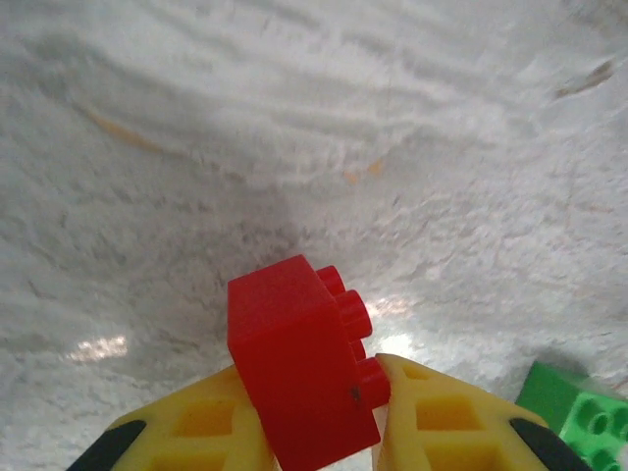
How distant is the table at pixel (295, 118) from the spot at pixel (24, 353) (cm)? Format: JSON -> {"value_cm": 8.9}
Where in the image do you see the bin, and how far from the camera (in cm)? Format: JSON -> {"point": null, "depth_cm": null}
